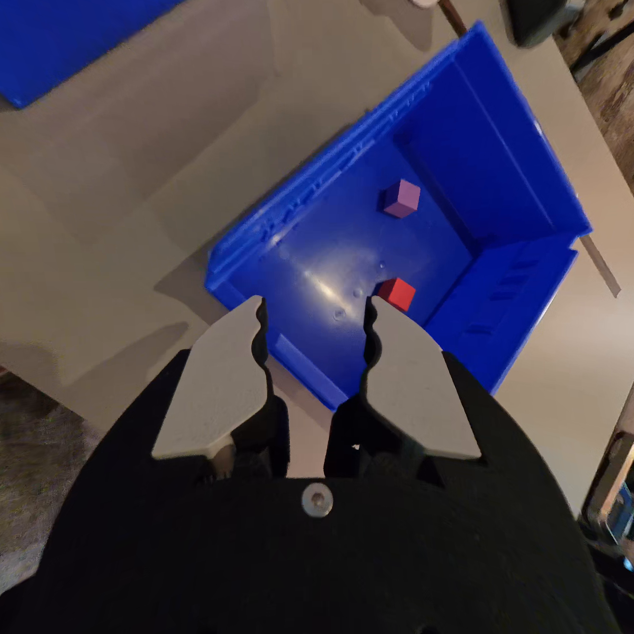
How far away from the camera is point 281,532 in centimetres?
4.6

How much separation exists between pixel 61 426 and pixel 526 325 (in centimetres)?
47.8

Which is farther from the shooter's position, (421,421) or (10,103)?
(10,103)

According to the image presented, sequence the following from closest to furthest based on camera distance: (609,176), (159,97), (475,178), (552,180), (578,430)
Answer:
1. (159,97)
2. (552,180)
3. (475,178)
4. (578,430)
5. (609,176)

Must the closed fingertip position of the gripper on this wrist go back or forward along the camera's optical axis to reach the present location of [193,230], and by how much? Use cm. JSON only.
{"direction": "forward", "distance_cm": 8.5}

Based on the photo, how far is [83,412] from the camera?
0.661 feet

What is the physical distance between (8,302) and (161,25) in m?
0.253

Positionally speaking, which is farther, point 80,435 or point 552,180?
point 80,435

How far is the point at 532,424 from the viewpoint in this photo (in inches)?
14.81

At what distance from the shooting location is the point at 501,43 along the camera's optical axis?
364 mm

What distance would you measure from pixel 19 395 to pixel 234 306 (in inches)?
11.15

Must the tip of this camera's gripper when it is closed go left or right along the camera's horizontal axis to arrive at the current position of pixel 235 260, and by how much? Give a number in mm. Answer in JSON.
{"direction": "left", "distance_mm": 57}

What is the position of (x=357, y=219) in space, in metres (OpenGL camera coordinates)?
(0.044, 0.105, -0.284)

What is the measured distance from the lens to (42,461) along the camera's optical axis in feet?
0.918

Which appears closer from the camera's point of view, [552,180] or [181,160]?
[181,160]

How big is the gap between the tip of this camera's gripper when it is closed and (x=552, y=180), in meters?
0.274

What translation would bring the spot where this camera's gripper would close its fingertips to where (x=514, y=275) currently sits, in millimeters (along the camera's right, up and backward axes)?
(207, 35, -134)

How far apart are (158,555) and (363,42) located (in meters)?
0.425

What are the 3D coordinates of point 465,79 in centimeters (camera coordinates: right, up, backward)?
(13.3, 21.1, -23.7)

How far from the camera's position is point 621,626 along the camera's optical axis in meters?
1.309

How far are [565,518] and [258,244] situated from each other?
0.233 meters

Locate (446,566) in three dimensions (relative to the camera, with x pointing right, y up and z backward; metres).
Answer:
(0.021, -0.040, -0.042)

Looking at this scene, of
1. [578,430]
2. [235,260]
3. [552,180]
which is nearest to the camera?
[235,260]

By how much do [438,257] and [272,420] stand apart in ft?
1.019

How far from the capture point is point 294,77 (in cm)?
26.3

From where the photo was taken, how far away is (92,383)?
0.668ft

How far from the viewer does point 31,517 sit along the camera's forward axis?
10.83 inches
